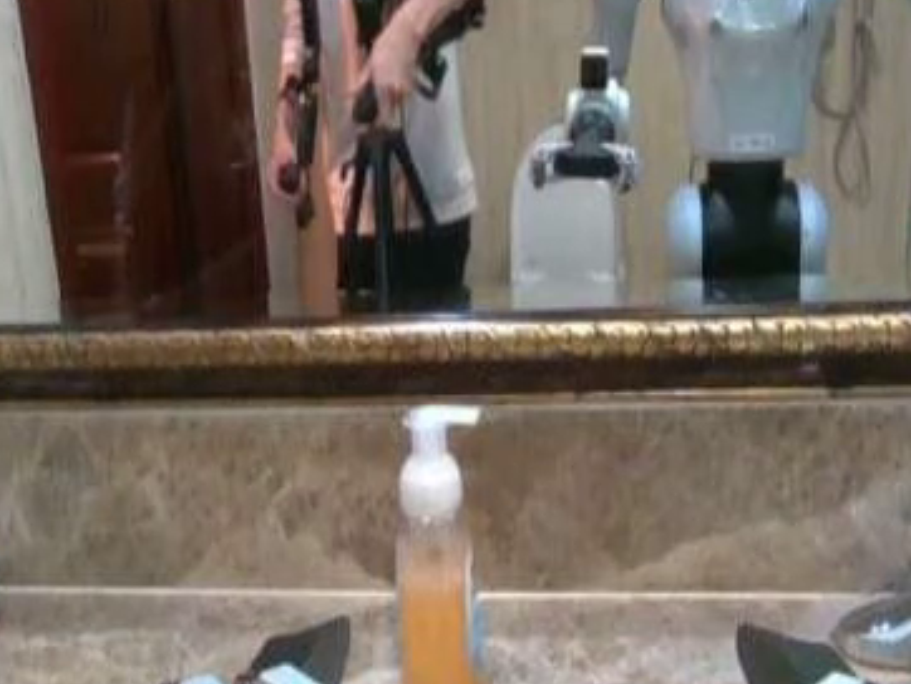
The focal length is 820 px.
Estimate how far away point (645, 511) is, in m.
0.612
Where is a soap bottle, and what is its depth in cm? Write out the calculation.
Position in the image: (434, 604)
Edges: (396, 566), (471, 565)
Size in pixels = √((471 - 396)² + (566 - 565)²) = 75 px
Physical size ≈ 4.8 cm
Depth = focal length · physical size / size in pixels = 820 · 4.8 / 75 = 52.5 cm
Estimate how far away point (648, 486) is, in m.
0.609
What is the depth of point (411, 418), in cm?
52.5
